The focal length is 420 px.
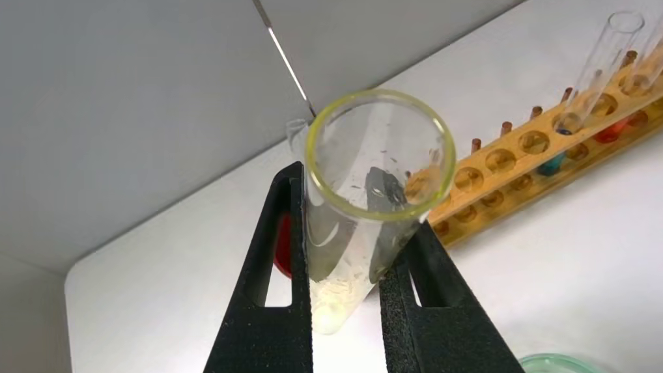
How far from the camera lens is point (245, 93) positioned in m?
0.452

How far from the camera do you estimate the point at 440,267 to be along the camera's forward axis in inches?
3.66

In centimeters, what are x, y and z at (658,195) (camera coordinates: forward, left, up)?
(39.0, -28.8, -0.8)

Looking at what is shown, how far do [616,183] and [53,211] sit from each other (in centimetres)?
58.8

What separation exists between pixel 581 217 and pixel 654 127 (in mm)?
108

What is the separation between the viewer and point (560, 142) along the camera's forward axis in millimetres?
344

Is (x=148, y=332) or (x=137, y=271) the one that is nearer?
(x=148, y=332)

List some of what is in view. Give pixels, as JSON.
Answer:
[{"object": "tube", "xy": [344, 267]}]

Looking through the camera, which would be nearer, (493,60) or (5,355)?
(493,60)

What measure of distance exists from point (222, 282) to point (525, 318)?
30.5cm

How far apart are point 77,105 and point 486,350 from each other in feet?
1.372

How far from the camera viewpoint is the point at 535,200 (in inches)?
16.24

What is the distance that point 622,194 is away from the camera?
0.399 m

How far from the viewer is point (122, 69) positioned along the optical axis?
372 mm

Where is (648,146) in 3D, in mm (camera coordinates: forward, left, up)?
(413, -295, 37)

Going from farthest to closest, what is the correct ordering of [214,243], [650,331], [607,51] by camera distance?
[214,243] > [650,331] > [607,51]

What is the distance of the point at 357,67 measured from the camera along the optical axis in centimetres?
49.4

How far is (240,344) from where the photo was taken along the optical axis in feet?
0.241
